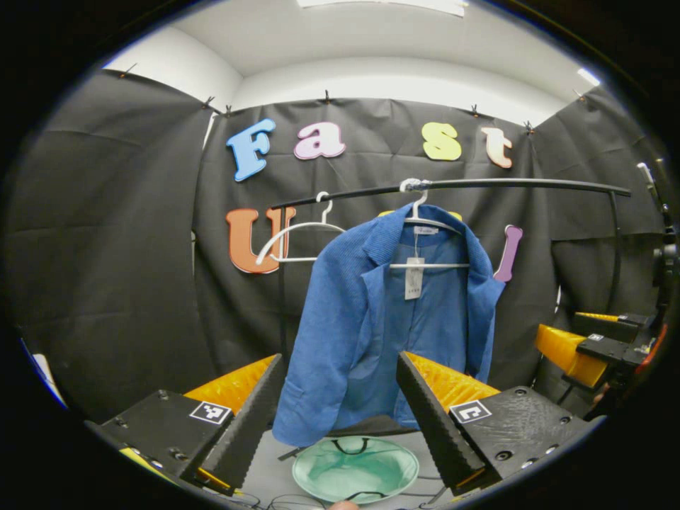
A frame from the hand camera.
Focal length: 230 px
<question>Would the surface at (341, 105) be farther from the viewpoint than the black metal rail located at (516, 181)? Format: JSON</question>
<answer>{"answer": true}</answer>
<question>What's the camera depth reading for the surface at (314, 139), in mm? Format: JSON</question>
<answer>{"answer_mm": 860}</answer>
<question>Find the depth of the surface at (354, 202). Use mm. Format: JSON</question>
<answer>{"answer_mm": 860}</answer>
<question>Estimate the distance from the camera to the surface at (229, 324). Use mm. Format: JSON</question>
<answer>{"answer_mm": 892}</answer>
